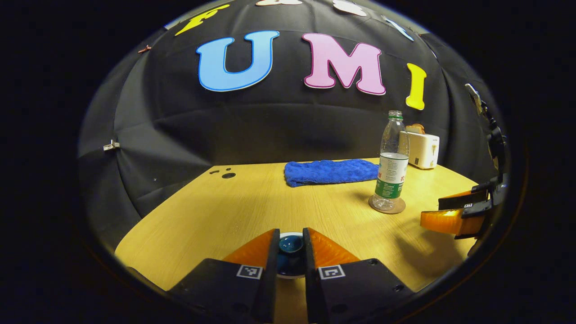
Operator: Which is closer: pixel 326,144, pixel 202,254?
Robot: Pixel 202,254.
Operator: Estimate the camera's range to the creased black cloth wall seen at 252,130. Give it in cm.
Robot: 52.6 centimeters.
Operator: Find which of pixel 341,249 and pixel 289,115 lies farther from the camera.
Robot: Pixel 289,115, it's more distant.
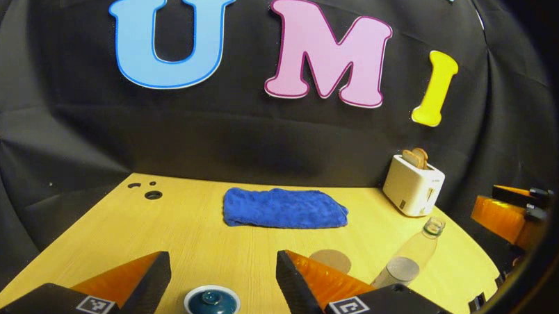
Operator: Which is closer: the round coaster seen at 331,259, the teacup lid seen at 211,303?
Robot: The teacup lid.
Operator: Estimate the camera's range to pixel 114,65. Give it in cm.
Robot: 41.7 centimeters.
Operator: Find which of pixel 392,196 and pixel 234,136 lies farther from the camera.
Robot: Pixel 392,196, it's more distant.
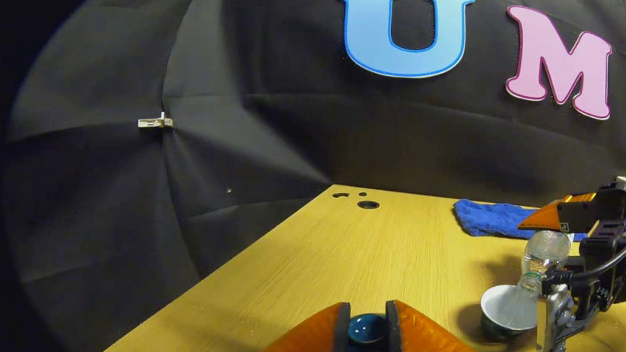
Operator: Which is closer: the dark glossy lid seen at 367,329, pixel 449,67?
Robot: The dark glossy lid seen at 367,329.
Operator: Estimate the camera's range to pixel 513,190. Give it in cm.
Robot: 50.3 centimeters.
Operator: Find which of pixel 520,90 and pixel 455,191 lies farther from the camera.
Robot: Pixel 455,191, it's more distant.
